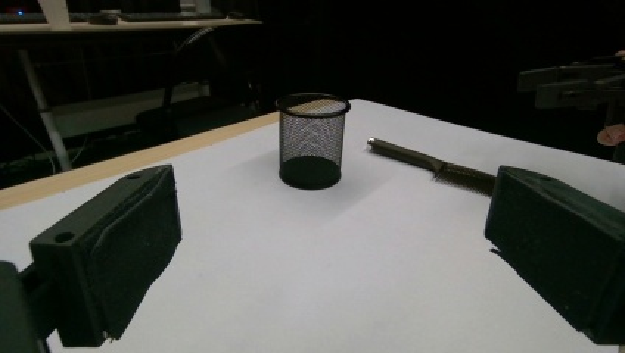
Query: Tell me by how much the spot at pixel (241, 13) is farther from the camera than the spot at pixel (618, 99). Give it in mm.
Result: 1238 millimetres
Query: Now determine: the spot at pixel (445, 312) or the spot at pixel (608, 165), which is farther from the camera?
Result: The spot at pixel (608, 165)
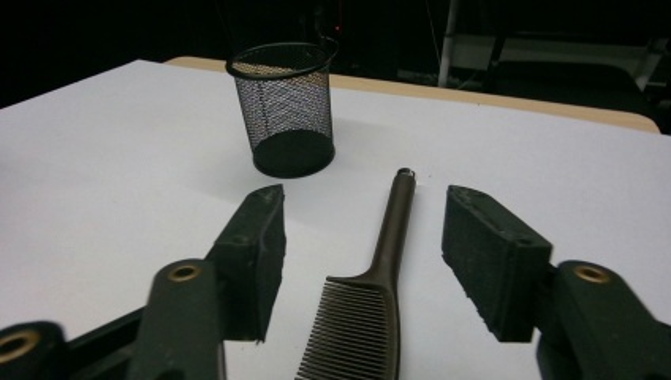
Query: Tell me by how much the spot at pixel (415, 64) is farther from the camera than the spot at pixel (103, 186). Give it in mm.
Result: 1691 millimetres
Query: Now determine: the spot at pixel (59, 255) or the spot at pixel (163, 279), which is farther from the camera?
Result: The spot at pixel (59, 255)
